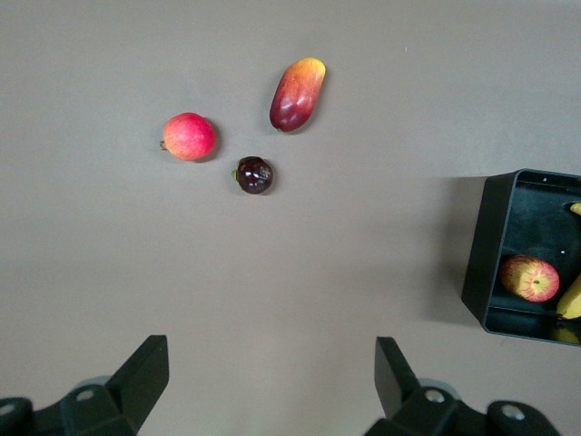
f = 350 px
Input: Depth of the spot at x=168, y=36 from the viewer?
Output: about 58.2cm
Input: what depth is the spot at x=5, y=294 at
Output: about 65.6cm
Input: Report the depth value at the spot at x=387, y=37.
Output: about 56.4cm
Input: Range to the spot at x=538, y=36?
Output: about 55.2cm
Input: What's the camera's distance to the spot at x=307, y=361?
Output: about 64.1cm
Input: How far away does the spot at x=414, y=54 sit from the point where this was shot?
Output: about 56.5cm
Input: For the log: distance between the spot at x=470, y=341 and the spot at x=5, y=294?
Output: about 86.0cm
